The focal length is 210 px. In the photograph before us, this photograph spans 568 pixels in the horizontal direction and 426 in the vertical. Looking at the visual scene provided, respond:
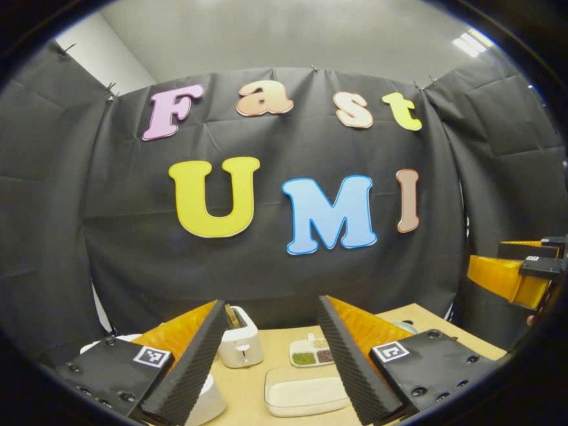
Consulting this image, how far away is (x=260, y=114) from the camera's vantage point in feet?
2.553

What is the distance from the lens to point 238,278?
2.486 feet

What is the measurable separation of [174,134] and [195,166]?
218mm

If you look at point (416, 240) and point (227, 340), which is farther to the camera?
point (416, 240)

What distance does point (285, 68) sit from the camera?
799 mm

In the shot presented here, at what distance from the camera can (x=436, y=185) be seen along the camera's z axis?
82.7cm

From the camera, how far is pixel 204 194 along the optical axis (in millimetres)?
752

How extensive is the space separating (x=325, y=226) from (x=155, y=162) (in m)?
0.770

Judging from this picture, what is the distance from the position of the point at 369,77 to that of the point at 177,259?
1.404 m

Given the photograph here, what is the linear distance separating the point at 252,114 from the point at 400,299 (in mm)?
1196

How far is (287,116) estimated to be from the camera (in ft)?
2.585

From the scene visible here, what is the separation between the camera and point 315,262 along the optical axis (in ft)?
2.575

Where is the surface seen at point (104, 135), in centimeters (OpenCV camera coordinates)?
(-91.0, -46.3, 67.3)

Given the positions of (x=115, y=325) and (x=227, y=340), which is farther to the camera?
(x=115, y=325)

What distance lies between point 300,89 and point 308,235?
2.456 feet

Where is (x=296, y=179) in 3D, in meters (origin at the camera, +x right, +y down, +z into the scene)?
(0.051, -0.147, 0.784)

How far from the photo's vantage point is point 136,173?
71.0cm

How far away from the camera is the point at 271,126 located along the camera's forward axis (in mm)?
781

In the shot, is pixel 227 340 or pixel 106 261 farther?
pixel 106 261

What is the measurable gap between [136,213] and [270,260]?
60.8 cm

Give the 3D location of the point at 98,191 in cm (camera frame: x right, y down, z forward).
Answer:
(-86.1, -11.6, 66.2)
